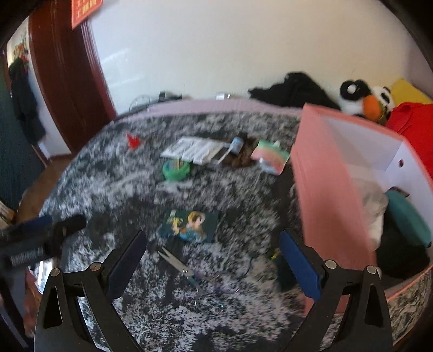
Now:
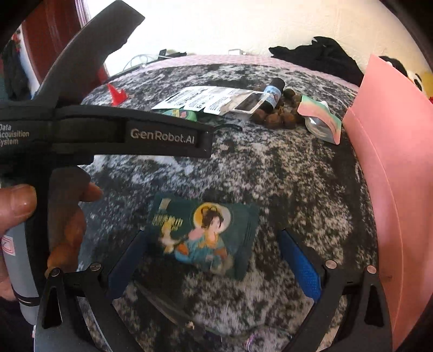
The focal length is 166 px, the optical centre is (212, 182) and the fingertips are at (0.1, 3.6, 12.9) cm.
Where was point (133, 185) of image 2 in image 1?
[155, 204]
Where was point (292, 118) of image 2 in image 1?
[249, 159]
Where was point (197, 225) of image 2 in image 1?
[190, 221]
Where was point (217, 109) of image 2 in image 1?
[201, 159]
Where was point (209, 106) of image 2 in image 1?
[196, 157]
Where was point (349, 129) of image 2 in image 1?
[293, 161]
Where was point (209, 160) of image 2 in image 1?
[196, 190]
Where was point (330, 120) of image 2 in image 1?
[276, 158]
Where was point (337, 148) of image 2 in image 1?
[278, 177]
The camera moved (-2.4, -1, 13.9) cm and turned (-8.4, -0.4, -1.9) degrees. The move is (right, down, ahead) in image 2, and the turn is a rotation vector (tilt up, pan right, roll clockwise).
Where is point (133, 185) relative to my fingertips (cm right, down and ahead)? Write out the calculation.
Match in image 1: (155, 204)
Lens distortion: too large to triangulate
Estimated depth ≈ 15.1 cm
Right of the camera ≈ -7.8 cm
Down from the camera ≈ 0.2 cm
Offset = (right, down, depth) - fingertips = (-7.8, 0.2, 15.1) - (0.1, 3.6, 12.9) = (-7.9, -3.4, 2.2) cm
Between the fingers? no
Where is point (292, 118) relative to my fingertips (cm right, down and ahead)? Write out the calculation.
Match in image 1: (249, 159)
Lens distortion: too large to triangulate
Estimated depth ≈ 17.6 cm
Right of the camera ≈ 9.8 cm
Down from the camera ≈ -7.9 cm
Offset = (right, down, depth) - fingertips = (9.8, -7.9, 17.6) - (0.1, 3.6, 12.9) = (9.7, -11.5, 4.7) cm
Between the fingers? no
